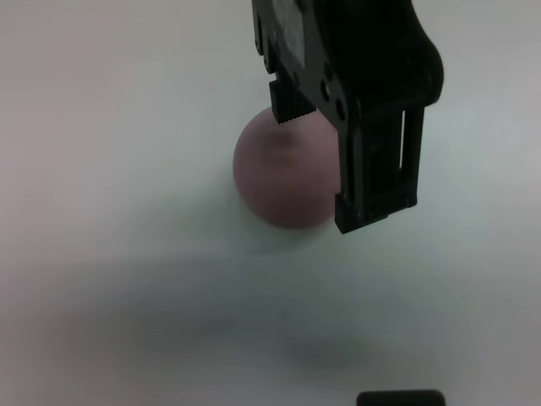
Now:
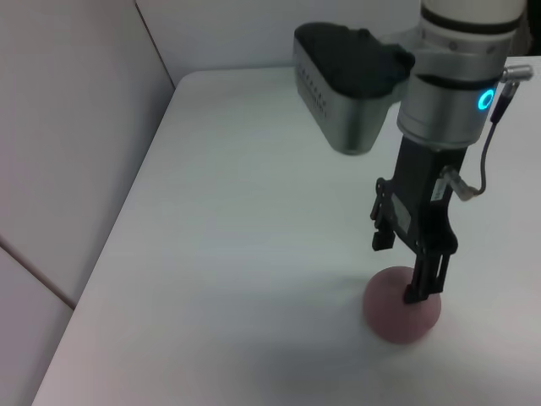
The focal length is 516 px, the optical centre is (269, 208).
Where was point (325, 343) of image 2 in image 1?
[203, 247]
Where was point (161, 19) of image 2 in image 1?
out of view
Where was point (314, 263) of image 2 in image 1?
[171, 118]
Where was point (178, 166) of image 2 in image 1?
out of view
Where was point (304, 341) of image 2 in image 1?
[171, 249]
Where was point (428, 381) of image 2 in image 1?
[363, 277]
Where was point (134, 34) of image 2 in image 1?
out of view
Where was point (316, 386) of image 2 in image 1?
[196, 319]
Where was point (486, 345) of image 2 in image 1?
[446, 203]
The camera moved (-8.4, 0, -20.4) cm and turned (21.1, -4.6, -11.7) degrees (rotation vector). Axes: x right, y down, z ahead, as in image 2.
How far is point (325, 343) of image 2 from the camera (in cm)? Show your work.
In image 1: (203, 247)
Lens distortion: small
With the camera's turn undone = (203, 247) rotated by (-21.1, 4.6, 11.7) degrees = (213, 439)
Parallax in x = 213 − 325 = -112 px
Pixels from centre = 213 − 269 = -56 px
Depth = (focal length × move right − pixels from centre × move ahead) / parallax = (516 × (-8.4) − (-56) × (-20.4)) / (-112) = (-4334.4 − 1142.4) / (-112) = -5476.8 / (-112) = 48.9 cm
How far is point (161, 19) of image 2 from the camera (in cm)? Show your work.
In image 1: out of view, so can't triangulate
Depth by eye ≈ 76.4 cm
